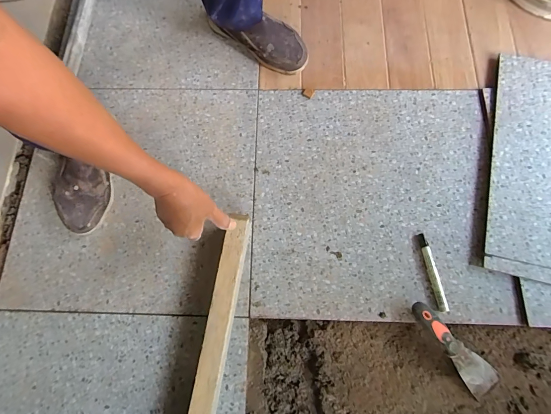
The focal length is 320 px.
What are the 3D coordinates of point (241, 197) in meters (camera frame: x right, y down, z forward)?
(-0.072, -0.021, 0.660)

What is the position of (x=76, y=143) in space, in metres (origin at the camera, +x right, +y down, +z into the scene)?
(-0.213, -0.068, 0.334)

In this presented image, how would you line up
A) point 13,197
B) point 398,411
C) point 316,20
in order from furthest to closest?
point 316,20 → point 13,197 → point 398,411

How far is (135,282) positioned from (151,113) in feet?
1.218

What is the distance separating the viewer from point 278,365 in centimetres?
58.9

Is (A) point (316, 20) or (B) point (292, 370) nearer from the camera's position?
(B) point (292, 370)

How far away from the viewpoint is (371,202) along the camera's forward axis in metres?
0.655

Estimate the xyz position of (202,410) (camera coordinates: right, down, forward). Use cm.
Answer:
(-11.4, 31.8, 50.4)

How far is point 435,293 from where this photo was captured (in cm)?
60.4

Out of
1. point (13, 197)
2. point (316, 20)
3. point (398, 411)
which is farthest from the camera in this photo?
point (316, 20)

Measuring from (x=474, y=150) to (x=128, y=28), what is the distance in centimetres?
85.7

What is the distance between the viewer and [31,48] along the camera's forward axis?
0.951ft

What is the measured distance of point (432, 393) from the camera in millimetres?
595

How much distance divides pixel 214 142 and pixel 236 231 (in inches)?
8.87

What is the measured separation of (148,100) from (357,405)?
0.759 metres

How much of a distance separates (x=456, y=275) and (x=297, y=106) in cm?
47.4

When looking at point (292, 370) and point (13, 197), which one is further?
point (13, 197)

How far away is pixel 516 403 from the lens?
59.3 cm

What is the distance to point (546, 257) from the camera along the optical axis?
615 millimetres

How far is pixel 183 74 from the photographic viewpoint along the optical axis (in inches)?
29.09

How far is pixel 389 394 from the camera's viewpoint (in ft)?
1.948

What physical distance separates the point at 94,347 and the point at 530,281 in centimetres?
81.4

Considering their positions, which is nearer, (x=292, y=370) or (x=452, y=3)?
(x=292, y=370)
